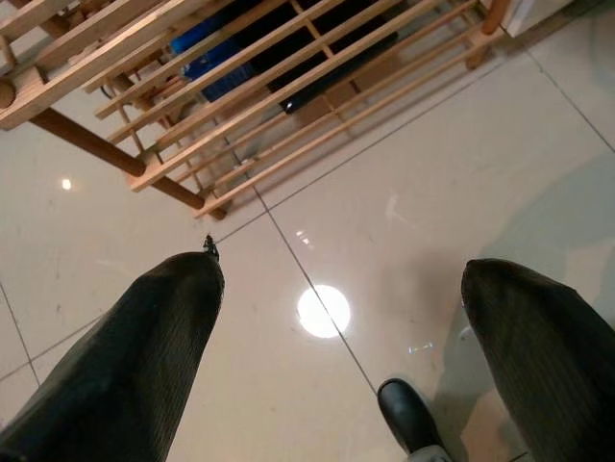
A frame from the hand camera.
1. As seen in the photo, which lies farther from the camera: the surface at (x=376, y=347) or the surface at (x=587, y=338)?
surface at (x=376, y=347)
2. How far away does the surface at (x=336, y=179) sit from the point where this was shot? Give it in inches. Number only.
29.6
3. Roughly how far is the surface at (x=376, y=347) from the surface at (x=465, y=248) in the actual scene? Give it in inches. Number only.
9.3
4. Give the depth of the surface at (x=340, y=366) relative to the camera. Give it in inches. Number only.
26.9
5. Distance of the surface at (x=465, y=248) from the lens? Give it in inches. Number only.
27.2
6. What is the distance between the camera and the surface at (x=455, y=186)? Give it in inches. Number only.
27.9
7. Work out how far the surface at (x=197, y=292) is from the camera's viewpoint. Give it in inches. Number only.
3.2
